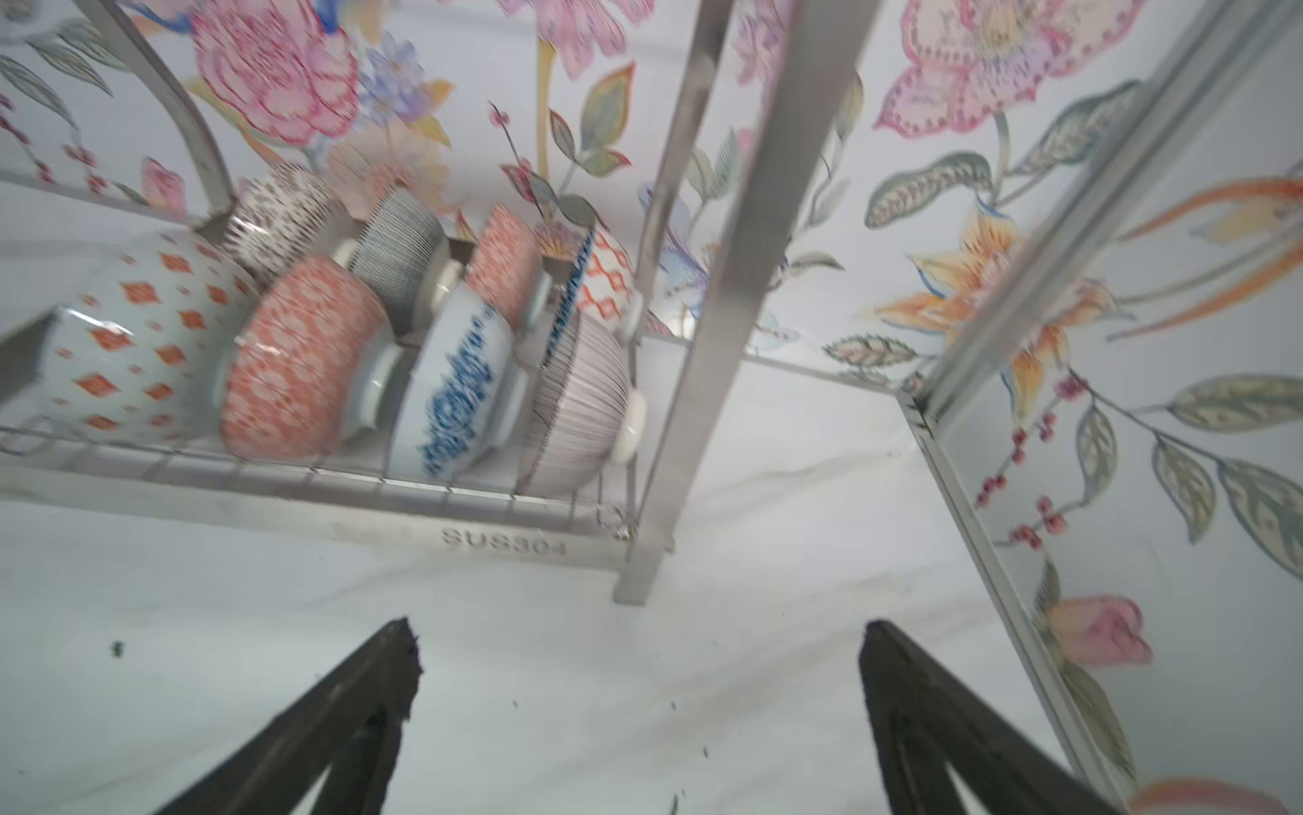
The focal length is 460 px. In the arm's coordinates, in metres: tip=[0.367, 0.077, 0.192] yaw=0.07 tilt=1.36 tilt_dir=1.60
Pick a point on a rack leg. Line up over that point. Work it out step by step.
Rack leg: pixel (740, 282)
Spot straight below the gripper: below the image
Error right in the image ≈ 0.034 m
Error up in the image ≈ 0.104 m
Image right, in the arm's axes = (cos(yaw), sin(yaw)) = (cos(0.07), sin(0.07)) = (0.998, 0.070)
Image up, in the arm's axes = (-sin(yaw), cos(yaw)) = (-0.070, 0.998)
Move = error right × image right + error up × image up = 0.034 × (0.998, 0.070) + 0.104 × (-0.070, 0.998) = (0.027, 0.106) m
New position = tip + move = (0.367, 0.077) + (0.027, 0.106) = (0.394, 0.183) m
Length of the move = √(0.027² + 0.106²) = 0.109 m
Lined up before the move (within 0.02 m)? 0.109 ≥ 0.02, so no
